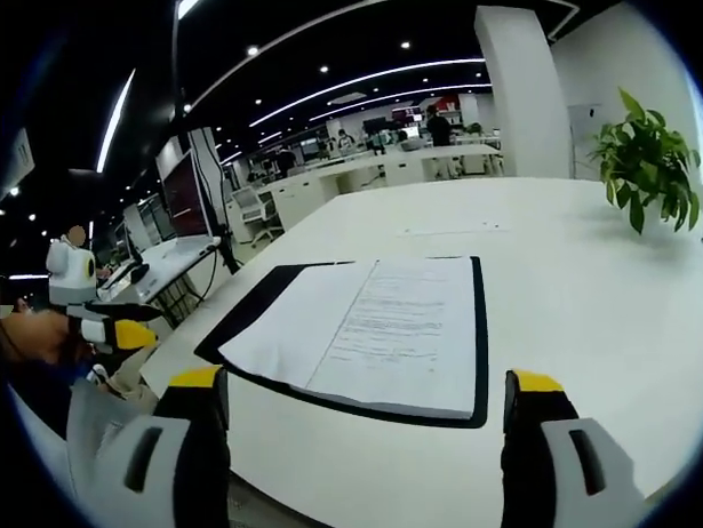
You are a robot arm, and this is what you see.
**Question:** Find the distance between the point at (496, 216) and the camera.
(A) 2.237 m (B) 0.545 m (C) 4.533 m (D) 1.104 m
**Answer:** (B) 0.545 m

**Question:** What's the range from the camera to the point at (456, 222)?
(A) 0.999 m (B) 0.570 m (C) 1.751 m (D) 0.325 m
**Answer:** (B) 0.570 m

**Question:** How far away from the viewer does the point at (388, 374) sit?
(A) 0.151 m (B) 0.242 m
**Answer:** (B) 0.242 m

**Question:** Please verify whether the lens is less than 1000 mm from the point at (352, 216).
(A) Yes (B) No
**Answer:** (A) Yes

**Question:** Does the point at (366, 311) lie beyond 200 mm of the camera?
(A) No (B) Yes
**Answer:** (B) Yes

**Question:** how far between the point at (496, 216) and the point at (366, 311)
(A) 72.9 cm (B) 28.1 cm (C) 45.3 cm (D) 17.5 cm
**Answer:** (C) 45.3 cm

